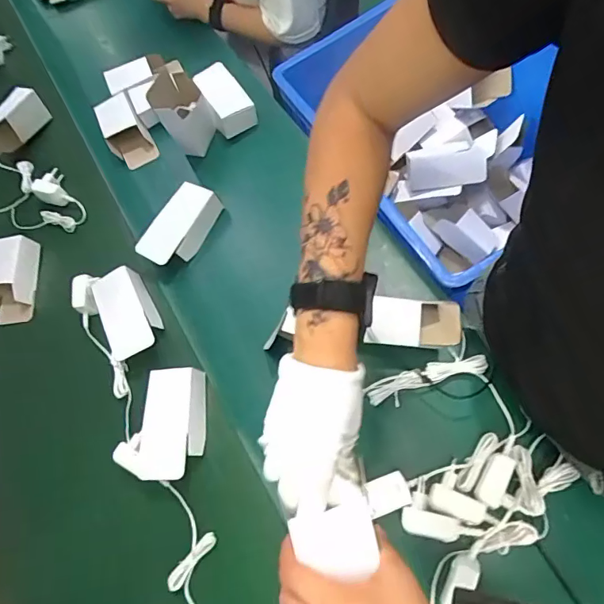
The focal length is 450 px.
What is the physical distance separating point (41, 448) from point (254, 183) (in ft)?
1.967

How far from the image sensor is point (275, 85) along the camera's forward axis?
82.4cm

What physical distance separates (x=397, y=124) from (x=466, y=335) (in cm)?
33.9

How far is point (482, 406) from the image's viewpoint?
57.1 cm

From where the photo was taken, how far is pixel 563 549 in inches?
20.84

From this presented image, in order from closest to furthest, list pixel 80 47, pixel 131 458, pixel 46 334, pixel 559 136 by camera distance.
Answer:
pixel 559 136 → pixel 131 458 → pixel 46 334 → pixel 80 47

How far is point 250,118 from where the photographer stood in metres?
0.817

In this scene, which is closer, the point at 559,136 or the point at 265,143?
the point at 559,136

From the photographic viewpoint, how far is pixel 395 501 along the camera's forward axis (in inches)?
21.06

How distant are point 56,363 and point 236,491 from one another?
432 millimetres

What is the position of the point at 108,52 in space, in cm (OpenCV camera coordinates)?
(-47.3, -60.9, 110.8)

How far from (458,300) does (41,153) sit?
2.831 ft

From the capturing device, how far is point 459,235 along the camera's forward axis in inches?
35.42

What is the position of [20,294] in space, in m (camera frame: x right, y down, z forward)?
(-0.477, -0.013, 0.769)

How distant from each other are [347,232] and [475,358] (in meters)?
0.325

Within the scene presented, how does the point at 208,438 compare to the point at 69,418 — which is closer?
the point at 208,438

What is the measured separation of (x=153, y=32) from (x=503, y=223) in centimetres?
86.6

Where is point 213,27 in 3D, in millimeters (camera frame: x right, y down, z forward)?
(-187, -582, 962)

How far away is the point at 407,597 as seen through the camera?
0.307 metres

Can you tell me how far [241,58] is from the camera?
41.13 inches

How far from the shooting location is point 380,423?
1.939ft

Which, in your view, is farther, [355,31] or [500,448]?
[355,31]

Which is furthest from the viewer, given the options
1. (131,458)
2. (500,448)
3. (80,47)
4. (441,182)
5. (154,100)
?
(80,47)
